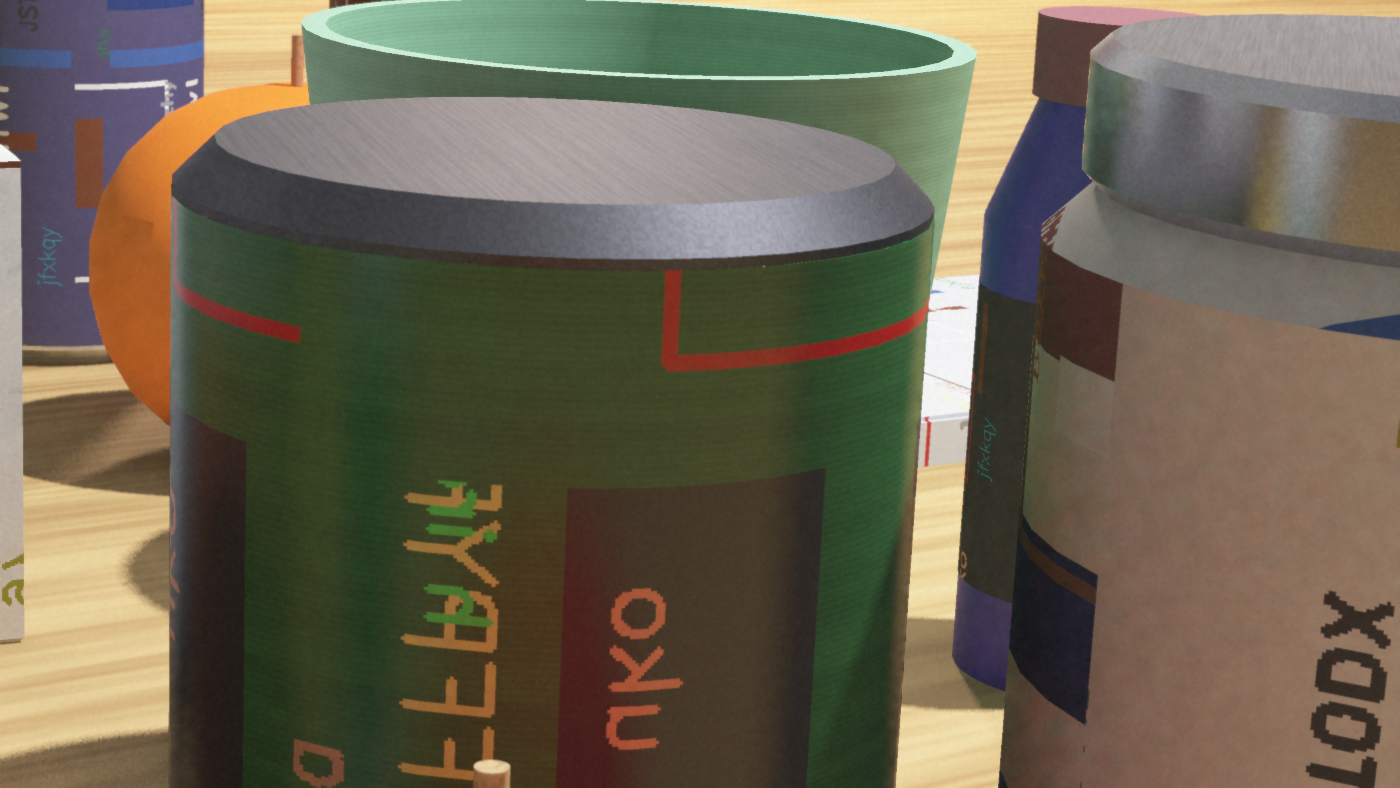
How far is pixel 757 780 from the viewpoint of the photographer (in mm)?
259

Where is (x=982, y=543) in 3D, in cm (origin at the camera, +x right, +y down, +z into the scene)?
(4.6, 2.4, 45.7)

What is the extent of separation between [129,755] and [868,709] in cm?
17.4

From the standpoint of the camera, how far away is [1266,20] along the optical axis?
0.988ft

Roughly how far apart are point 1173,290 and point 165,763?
20.6cm

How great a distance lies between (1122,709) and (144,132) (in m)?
0.417

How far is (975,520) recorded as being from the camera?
459 millimetres

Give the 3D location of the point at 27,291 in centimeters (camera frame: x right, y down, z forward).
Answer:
(-15.1, -2.3, 63.5)

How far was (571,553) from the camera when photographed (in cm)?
24.7

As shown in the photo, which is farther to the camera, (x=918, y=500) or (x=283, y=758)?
(x=918, y=500)

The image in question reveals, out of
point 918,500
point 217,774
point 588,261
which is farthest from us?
point 918,500

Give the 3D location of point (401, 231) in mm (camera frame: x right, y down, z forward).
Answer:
(-26, -14, 243)

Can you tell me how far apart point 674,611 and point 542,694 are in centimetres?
1.4

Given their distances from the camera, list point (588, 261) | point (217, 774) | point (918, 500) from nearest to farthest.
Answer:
1. point (588, 261)
2. point (217, 774)
3. point (918, 500)

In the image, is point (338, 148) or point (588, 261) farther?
point (338, 148)

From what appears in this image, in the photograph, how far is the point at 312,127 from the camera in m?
0.279

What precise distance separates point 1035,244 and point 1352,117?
198mm

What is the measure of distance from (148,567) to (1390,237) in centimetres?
30.4

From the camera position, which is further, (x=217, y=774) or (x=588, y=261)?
(x=217, y=774)

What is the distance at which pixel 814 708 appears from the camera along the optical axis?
0.262 metres

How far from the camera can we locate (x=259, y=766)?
261 millimetres

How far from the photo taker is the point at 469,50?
399 millimetres

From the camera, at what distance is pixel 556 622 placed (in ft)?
0.815
